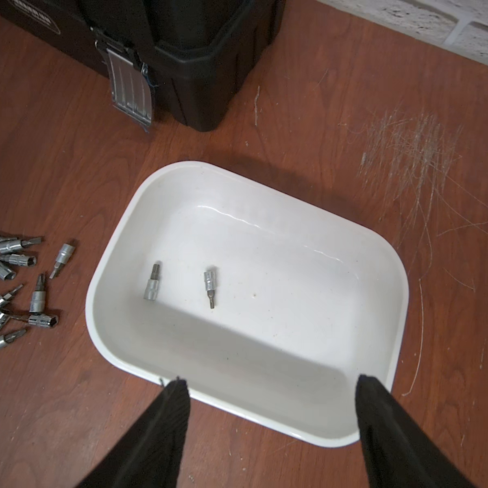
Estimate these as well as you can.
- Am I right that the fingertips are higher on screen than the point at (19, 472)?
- Yes.
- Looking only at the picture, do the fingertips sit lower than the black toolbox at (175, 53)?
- Yes.
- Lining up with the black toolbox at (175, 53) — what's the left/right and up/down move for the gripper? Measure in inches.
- The gripper is lined up with the black toolbox at (175, 53) once it moves 3.1 in left and 4.5 in up.
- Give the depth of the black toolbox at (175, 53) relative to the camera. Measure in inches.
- Along the camera's viewing axis, the black toolbox at (175, 53) is 8.3 in out.
